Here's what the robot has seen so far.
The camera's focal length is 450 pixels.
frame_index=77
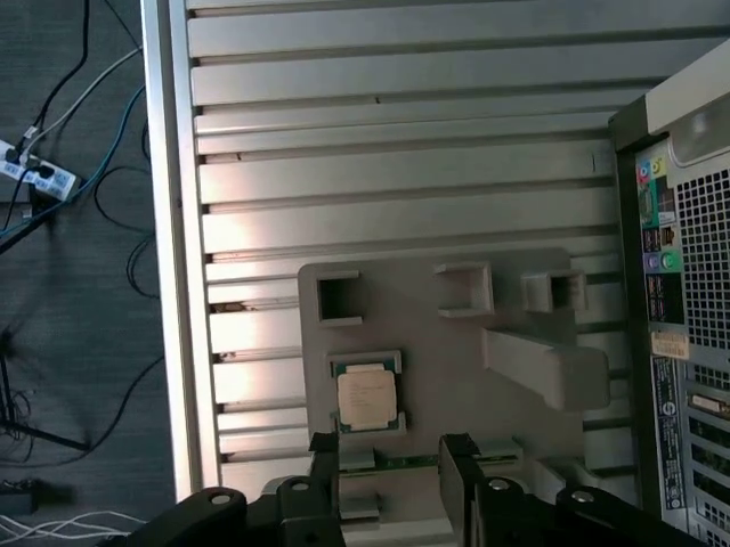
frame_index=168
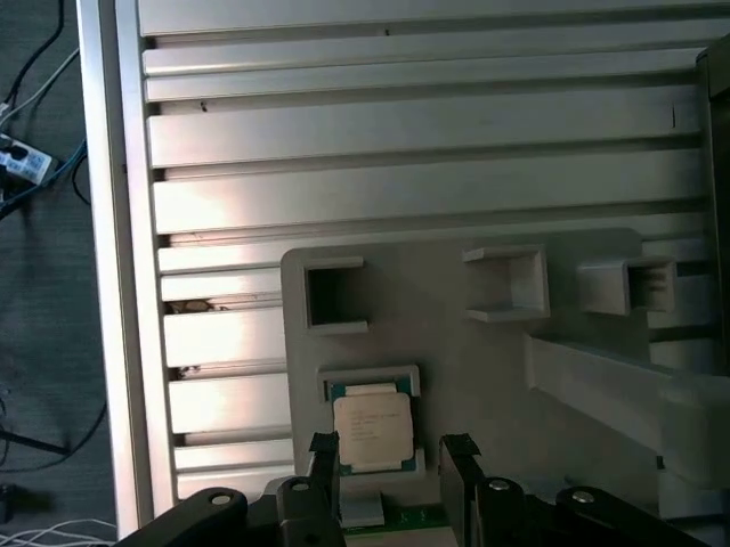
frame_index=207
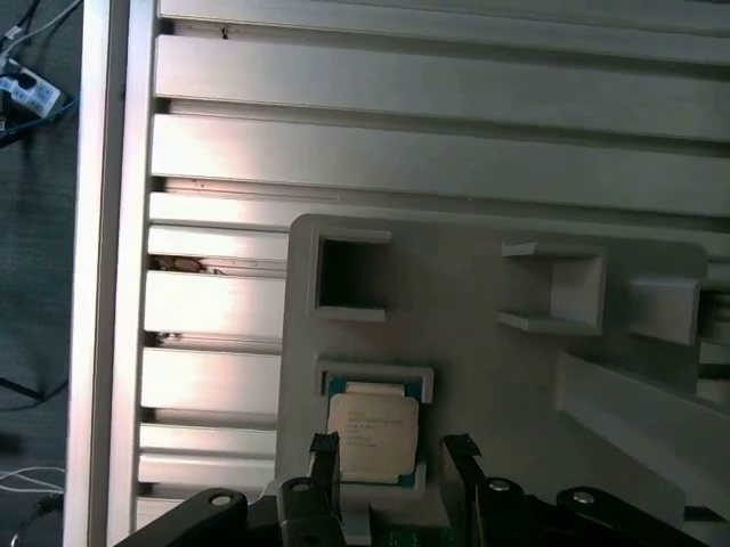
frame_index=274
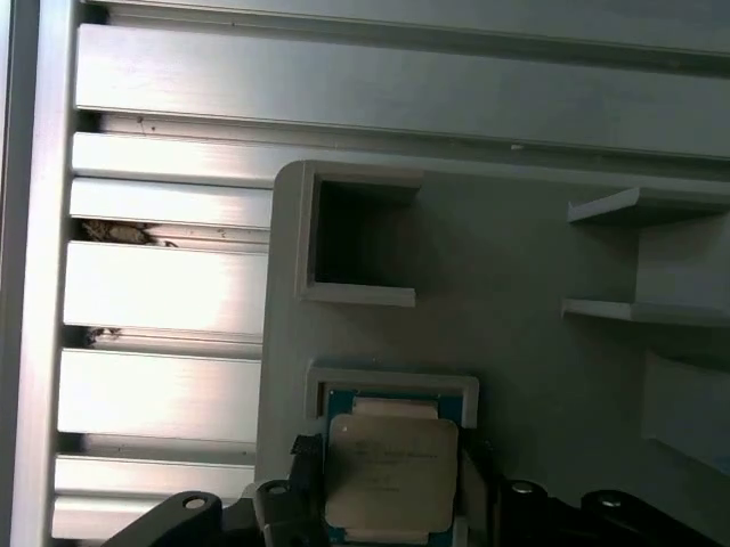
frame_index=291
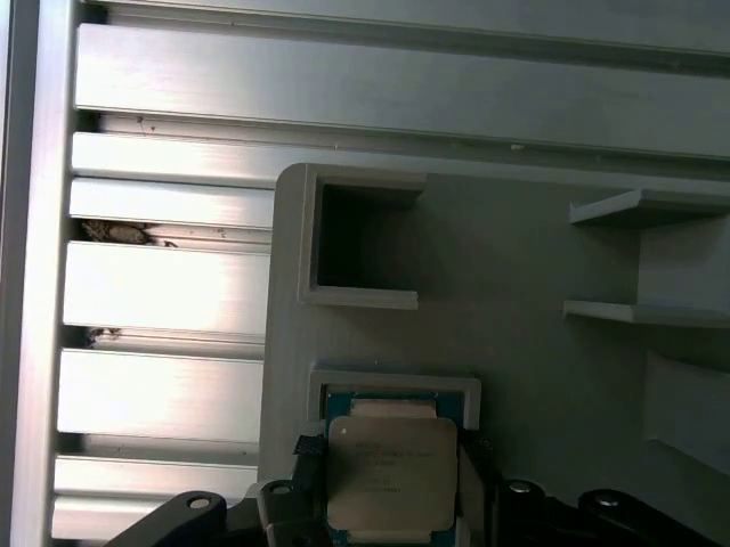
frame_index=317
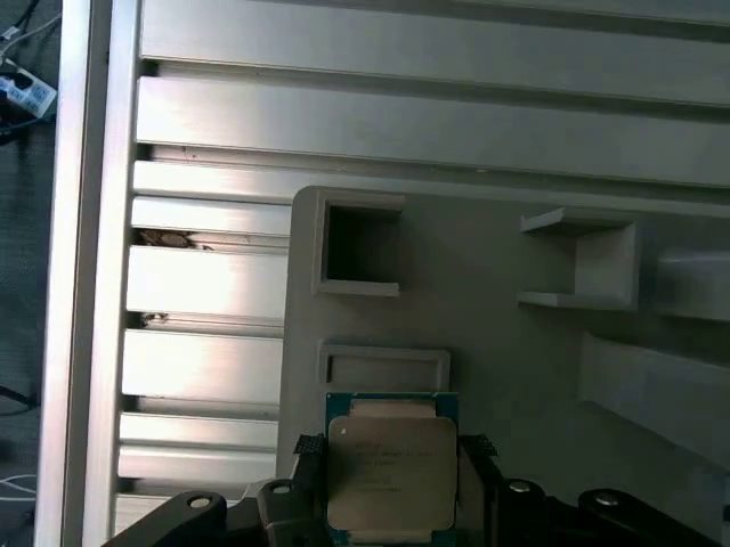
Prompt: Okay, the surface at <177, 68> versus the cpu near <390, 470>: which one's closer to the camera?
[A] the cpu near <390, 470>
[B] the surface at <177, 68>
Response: [A]

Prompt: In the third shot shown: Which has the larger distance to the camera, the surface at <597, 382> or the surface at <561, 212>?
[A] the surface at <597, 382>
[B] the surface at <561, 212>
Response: [B]

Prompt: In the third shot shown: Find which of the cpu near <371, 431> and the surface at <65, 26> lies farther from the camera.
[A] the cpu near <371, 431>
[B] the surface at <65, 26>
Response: [B]

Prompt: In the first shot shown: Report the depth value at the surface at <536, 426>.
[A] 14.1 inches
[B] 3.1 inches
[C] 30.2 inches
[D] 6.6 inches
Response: [A]

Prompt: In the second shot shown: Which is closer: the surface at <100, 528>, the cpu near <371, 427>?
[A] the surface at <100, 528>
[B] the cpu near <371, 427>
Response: [B]

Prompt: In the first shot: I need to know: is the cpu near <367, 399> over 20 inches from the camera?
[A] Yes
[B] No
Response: [B]

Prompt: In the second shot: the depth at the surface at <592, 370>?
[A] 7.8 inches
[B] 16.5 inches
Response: [A]

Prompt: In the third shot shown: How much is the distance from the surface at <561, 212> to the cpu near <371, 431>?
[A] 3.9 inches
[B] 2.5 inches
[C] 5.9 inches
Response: [C]

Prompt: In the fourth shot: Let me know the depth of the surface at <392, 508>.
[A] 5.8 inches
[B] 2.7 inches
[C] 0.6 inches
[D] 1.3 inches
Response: [A]

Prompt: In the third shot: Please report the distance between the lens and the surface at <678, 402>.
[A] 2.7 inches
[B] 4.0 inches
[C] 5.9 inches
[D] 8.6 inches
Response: [C]

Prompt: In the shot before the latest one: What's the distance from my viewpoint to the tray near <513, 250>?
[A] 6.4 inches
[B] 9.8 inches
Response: [A]

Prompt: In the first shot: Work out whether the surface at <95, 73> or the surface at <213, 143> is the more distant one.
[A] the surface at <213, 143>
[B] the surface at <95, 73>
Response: [B]

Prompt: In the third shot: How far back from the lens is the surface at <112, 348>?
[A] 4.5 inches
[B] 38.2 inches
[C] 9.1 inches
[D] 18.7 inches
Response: [C]

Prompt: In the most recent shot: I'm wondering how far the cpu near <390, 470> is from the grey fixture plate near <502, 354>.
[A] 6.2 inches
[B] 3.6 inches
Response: [B]

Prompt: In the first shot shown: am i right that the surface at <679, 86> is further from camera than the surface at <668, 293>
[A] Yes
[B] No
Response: [B]

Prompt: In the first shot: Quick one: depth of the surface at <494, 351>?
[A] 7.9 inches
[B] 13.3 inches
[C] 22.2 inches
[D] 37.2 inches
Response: [B]

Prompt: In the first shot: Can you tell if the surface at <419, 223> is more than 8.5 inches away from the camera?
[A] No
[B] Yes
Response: [B]

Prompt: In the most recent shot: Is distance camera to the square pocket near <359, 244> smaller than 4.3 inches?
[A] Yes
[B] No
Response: [B]

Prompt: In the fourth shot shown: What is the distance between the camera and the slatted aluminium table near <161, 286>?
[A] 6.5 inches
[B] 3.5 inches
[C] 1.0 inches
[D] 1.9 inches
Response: [A]

